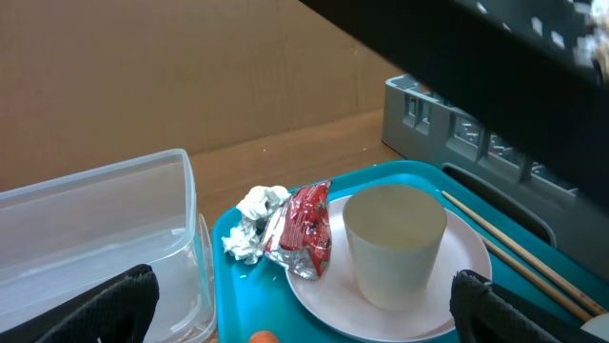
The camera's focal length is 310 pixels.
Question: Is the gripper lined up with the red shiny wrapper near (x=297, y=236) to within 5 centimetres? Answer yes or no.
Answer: No.

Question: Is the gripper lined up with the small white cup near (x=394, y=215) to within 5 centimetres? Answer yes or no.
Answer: No.

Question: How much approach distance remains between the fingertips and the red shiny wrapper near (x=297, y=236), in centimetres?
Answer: 16.8 centimetres.

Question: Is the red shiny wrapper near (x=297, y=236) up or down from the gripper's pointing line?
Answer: Down.

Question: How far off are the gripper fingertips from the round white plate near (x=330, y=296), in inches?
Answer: 7.7 inches.

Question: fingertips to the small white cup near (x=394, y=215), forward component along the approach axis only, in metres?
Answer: 0.123 metres.

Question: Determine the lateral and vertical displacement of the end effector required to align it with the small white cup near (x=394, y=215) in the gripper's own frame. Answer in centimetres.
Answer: Right 6.7 centimetres; down 5.9 centimetres.

